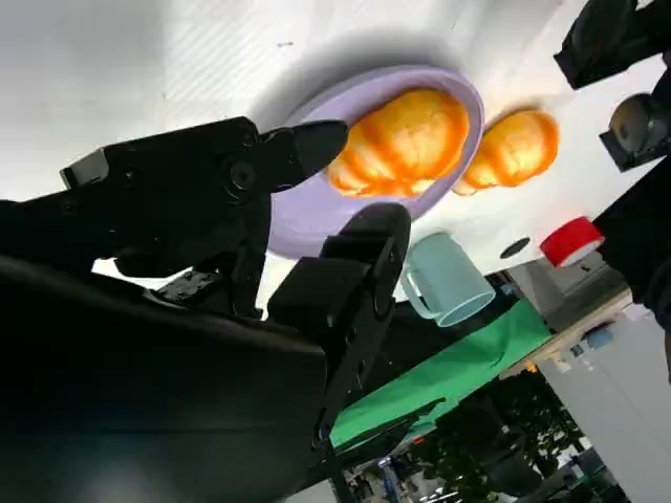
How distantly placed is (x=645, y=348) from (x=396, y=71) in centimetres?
244.7

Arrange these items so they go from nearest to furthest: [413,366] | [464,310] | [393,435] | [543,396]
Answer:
[464,310] < [413,366] < [393,435] < [543,396]

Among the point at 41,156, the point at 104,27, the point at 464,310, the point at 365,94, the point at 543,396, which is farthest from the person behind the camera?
the point at 543,396

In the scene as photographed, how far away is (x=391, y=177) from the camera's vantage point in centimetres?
28.6

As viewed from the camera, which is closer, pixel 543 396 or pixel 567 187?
pixel 567 187

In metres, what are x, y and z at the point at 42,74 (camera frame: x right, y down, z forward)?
(-0.131, -0.081, 0.181)

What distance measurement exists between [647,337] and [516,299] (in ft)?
4.49

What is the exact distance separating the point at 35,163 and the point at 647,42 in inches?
12.38

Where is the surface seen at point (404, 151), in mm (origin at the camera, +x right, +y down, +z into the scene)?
(45, -69, 270)

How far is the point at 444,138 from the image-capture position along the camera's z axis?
27.1 cm

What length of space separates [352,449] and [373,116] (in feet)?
3.44

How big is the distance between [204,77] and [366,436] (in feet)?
3.30

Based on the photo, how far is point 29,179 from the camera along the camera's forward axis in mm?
220

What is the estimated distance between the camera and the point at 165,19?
0.18m

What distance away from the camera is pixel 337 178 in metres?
0.29

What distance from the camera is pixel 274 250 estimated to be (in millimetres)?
334

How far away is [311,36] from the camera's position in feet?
0.73

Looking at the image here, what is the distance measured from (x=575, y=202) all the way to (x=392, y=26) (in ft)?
1.73

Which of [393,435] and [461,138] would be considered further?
[393,435]

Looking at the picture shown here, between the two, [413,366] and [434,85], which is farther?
[413,366]

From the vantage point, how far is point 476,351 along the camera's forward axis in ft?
3.48

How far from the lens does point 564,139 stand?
0.45m

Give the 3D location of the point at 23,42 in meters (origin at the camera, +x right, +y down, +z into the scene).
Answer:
(-0.129, -0.089, 0.169)
